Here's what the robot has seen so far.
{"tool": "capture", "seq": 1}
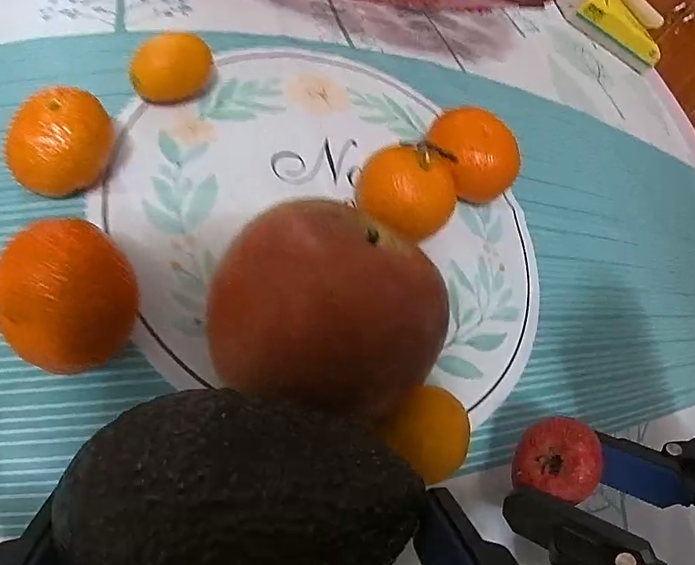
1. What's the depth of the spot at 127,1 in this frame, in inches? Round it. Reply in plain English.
Its depth is about 9 inches.
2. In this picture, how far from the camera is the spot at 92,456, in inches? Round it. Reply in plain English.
I'd estimate 3 inches.
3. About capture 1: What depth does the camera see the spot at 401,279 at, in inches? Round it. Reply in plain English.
Its depth is about 5 inches.
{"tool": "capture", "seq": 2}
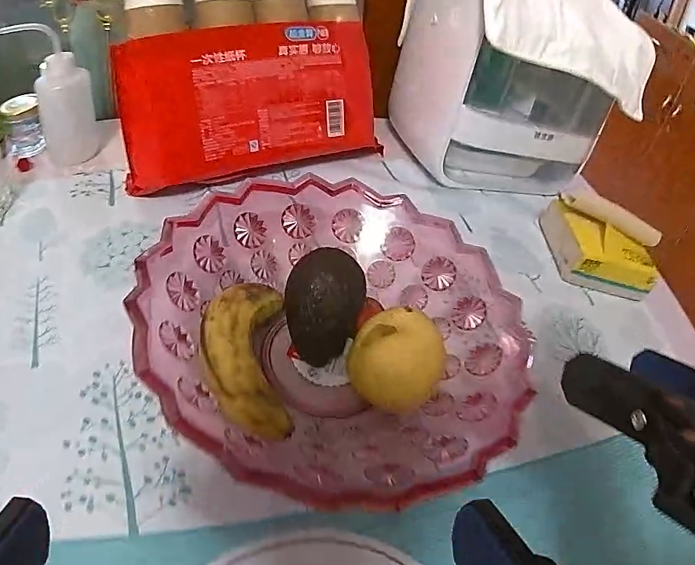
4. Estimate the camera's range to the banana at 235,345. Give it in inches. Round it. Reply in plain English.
The banana at 235,345 sits about 11 inches away.
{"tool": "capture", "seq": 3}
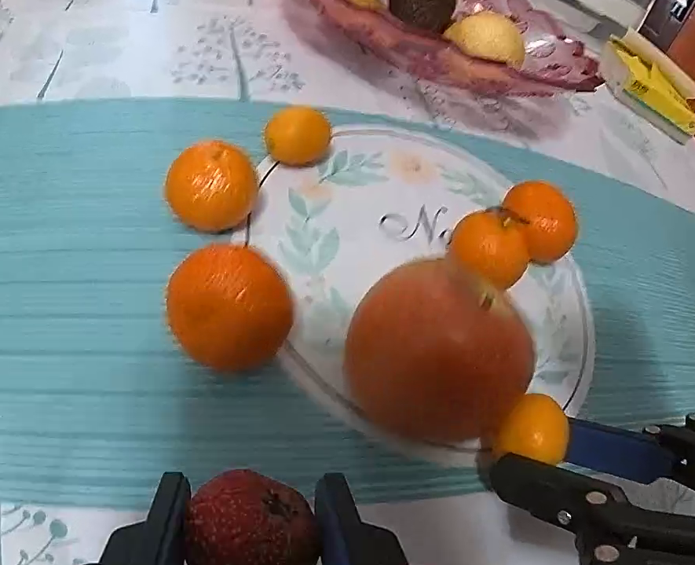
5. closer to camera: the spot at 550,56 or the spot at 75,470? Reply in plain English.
The spot at 75,470, it seems.
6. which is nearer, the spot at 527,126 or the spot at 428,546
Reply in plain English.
The spot at 428,546 is nearer.
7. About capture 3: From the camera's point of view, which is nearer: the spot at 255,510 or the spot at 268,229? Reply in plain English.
It looks like the spot at 255,510 is nearer.
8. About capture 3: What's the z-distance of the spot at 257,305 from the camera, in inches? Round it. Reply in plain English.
Depth: 6 inches.
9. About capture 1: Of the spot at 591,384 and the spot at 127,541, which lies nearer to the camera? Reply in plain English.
The spot at 127,541 is closer to the camera.
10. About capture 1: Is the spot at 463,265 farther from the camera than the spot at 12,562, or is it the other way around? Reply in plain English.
The spot at 463,265 lies farther out.
